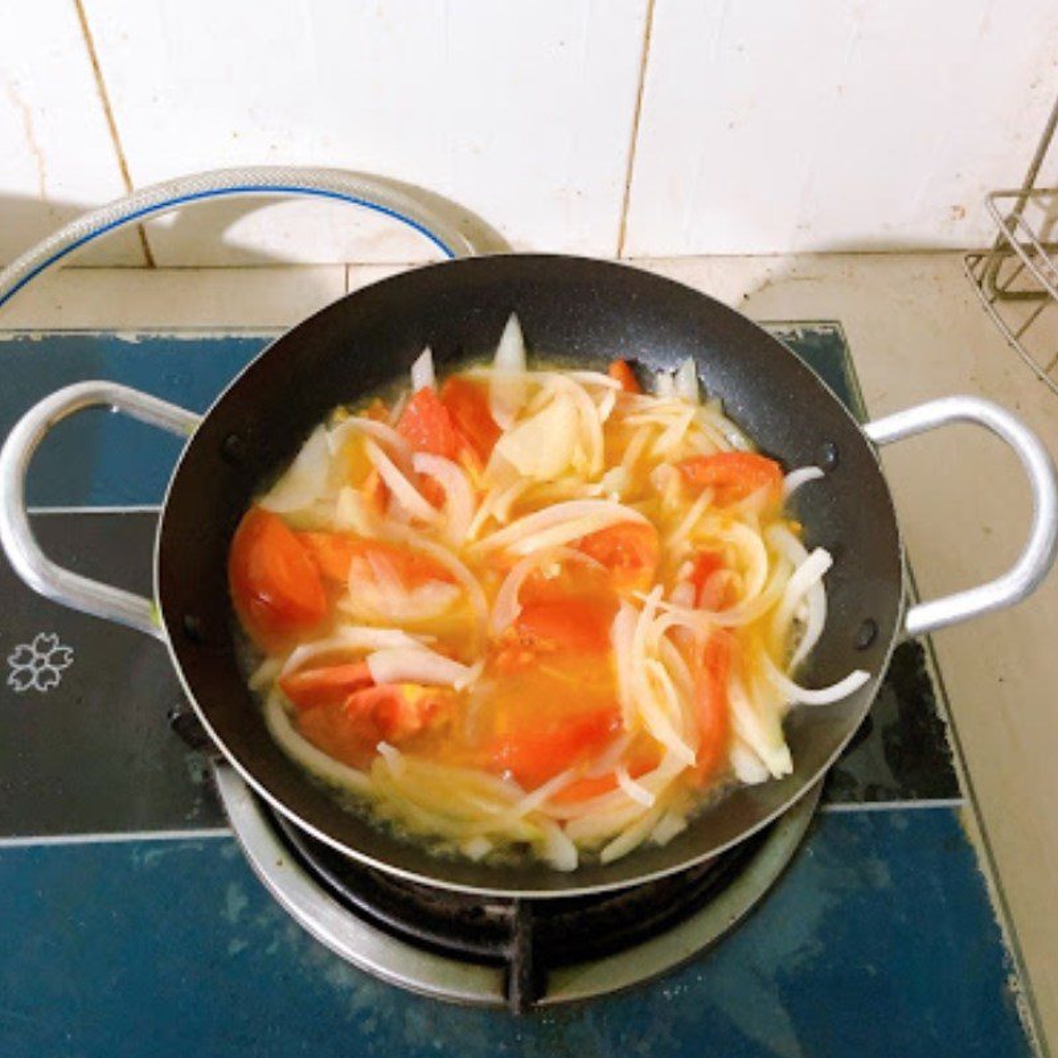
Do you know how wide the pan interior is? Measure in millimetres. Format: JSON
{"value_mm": 273}
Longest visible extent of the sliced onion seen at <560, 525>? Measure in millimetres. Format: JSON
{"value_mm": 61}
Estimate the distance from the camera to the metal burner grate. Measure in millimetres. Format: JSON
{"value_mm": 609}
